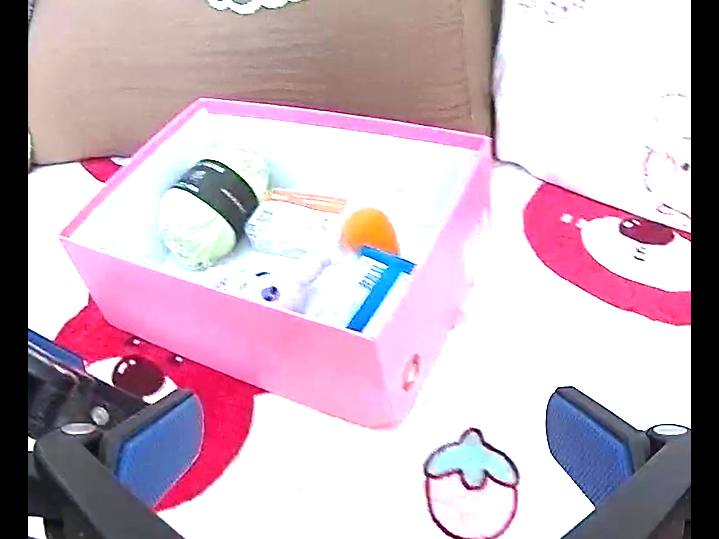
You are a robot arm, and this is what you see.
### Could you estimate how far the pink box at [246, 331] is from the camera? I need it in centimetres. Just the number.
39.2

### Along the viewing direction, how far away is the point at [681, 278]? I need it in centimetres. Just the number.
45.3

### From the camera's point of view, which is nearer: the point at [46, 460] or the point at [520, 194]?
point at [46, 460]

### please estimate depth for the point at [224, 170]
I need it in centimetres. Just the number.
53.0

